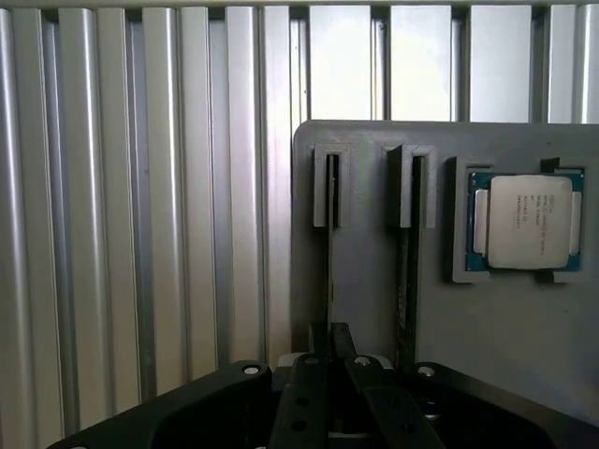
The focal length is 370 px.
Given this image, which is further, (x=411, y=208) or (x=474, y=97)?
(x=474, y=97)

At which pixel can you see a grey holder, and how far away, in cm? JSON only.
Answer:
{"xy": [505, 328], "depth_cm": 18.2}

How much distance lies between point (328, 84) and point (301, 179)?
48 millimetres

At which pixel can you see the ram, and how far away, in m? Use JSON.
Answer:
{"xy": [330, 242], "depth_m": 0.163}

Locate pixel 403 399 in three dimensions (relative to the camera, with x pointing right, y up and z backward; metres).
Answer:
(0.024, -0.039, -0.084)

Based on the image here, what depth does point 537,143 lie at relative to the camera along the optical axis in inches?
6.99

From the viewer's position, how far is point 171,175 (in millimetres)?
181

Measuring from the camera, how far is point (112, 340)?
0.18 meters

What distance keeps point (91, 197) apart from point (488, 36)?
0.694 ft

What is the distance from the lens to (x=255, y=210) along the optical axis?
18.2 centimetres

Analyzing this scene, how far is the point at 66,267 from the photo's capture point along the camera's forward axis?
184 mm

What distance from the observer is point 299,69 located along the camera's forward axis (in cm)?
18.1

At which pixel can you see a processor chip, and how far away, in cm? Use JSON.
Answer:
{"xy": [521, 221], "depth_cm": 16.5}

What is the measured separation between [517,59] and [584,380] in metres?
0.17

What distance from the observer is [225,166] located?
0.599ft

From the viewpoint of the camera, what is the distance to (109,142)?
0.18 meters

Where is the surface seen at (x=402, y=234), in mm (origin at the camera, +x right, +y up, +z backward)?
(48, -3, -172)

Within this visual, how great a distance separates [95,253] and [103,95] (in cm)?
7.8
